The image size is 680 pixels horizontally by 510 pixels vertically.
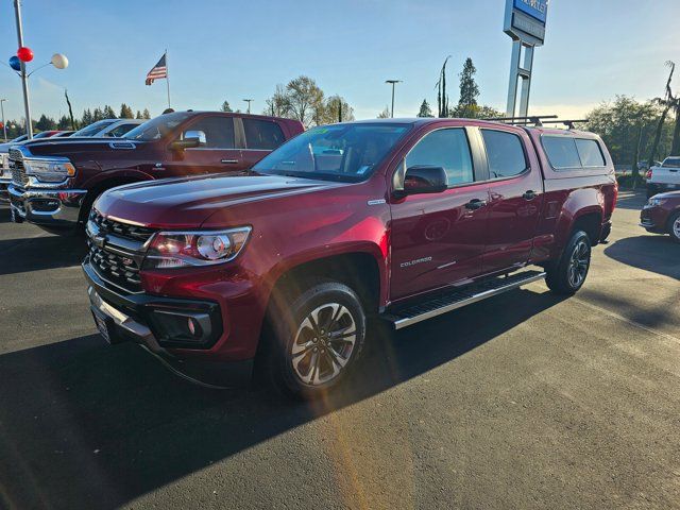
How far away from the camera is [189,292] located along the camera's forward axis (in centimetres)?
251

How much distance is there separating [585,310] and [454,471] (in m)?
3.46

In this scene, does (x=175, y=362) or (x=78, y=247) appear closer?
(x=175, y=362)

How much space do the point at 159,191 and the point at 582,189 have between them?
183 inches

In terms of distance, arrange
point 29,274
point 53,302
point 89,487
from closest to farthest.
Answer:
1. point 89,487
2. point 53,302
3. point 29,274

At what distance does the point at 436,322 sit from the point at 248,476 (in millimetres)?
2746

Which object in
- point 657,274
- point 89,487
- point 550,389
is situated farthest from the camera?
point 657,274

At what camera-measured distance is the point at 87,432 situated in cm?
266

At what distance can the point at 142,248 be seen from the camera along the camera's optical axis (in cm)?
262

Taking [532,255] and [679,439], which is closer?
[679,439]

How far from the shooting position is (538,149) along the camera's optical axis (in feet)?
16.3

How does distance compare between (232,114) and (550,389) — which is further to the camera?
(232,114)

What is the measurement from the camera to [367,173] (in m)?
3.37

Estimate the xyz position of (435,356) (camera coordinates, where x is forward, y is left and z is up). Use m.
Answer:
(3.88, -0.79, -0.84)

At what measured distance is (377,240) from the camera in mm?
3207

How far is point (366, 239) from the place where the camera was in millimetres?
3119

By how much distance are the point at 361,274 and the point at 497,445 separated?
1.37 metres

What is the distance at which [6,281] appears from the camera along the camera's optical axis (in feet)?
17.7

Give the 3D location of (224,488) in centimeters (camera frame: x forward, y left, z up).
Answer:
(230, 56, -114)

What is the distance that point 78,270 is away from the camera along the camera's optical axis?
5922 mm

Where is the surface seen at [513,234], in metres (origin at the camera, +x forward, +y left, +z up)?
(4.55, -1.68, 0.20)

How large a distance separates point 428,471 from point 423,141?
2398mm

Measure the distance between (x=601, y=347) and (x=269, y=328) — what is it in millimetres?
3078
